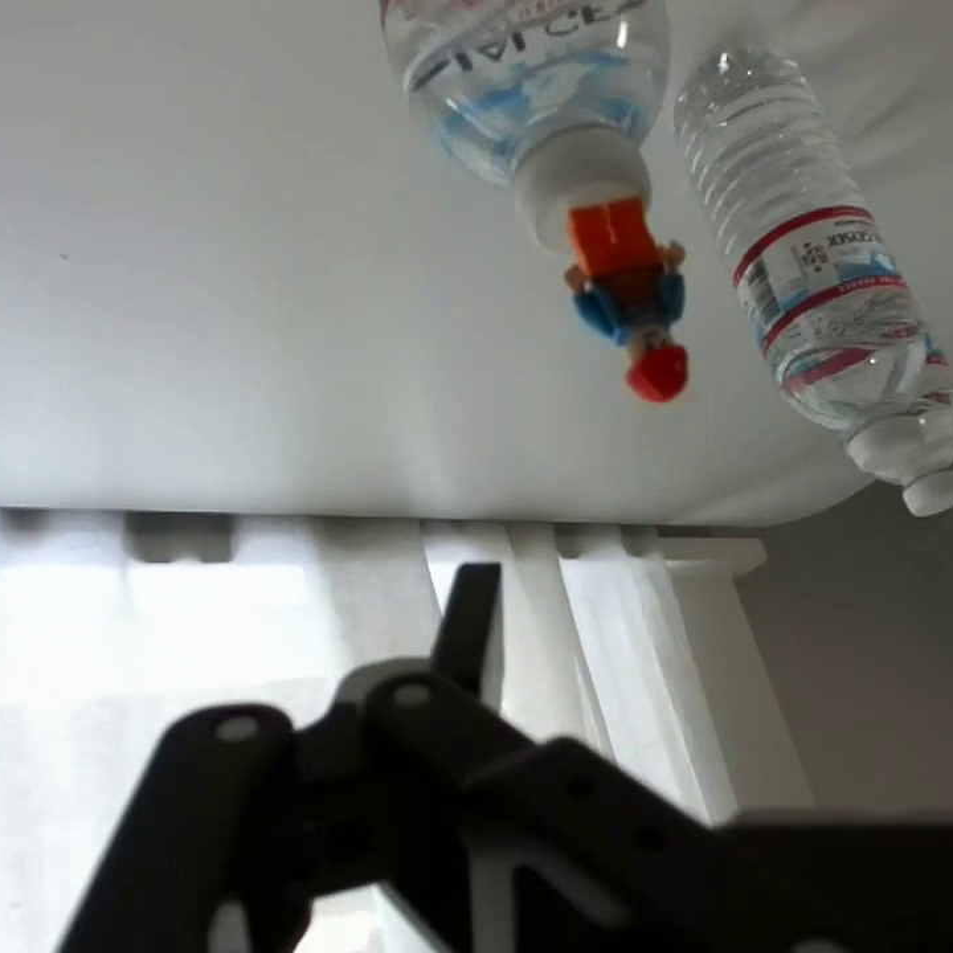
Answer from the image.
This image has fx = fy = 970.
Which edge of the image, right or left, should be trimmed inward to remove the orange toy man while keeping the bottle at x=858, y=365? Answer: left
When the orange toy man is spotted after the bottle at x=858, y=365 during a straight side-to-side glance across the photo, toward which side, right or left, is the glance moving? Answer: left
